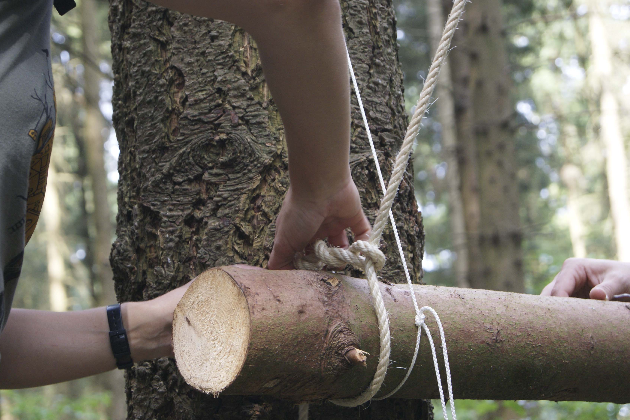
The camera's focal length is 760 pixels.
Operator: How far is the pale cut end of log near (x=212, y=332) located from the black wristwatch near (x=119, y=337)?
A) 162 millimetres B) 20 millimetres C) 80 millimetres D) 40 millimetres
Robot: A) 162 millimetres
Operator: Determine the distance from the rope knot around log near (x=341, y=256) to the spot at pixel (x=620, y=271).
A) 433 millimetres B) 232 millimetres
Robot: A) 433 millimetres
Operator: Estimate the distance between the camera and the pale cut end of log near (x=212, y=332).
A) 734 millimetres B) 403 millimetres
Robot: A) 734 millimetres
